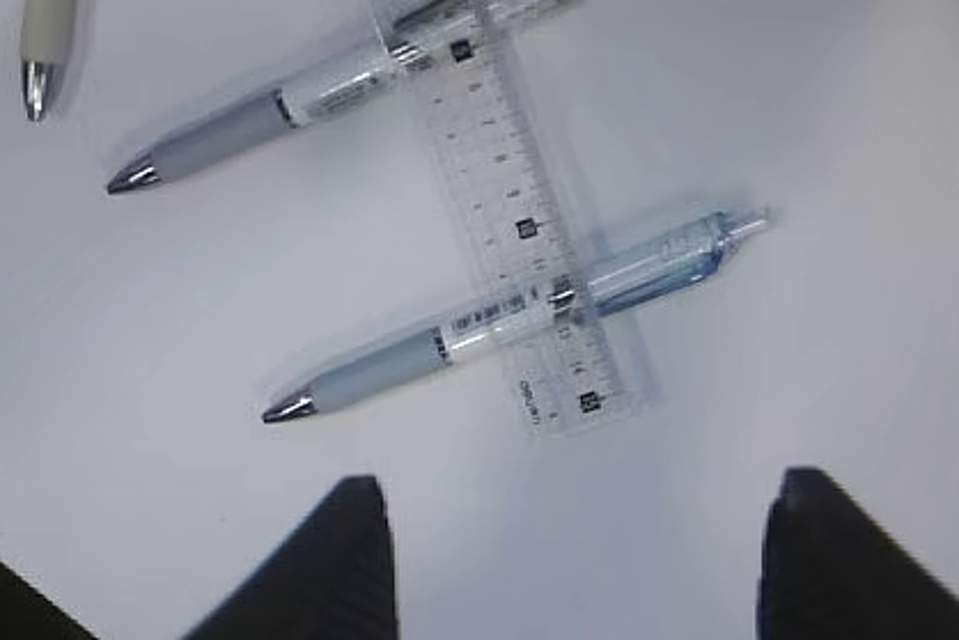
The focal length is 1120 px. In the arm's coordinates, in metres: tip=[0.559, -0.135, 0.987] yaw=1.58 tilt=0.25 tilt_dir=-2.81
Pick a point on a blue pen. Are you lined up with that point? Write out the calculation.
Blue pen: pixel (684, 255)
Where the gripper would land: (612, 227)
Gap right in the picture ≈ 0.020 m
Gap up in the picture ≈ -0.006 m
Picture right, in the arm's axes = (cos(yaw), sin(yaw)) = (cos(1.58), sin(1.58)) = (-0.009, 1.000)
Picture up, in the arm's axes = (-sin(yaw), cos(yaw)) = (-1.000, -0.009)
Move = gap right * picture right + gap up * picture up = 0.020 * (-0.009, 1.000) + (-0.006) * (-1.000, -0.009) = (0.006, 0.020) m
Target = tip + move = (0.559, -0.135) + (0.006, 0.020) = (0.565, -0.115) m
Distance to move = sqrt(0.006^2 + 0.020^2) = 0.021 m
Lined up (within 0.02 m)? 0.021 >= 0.02, so no
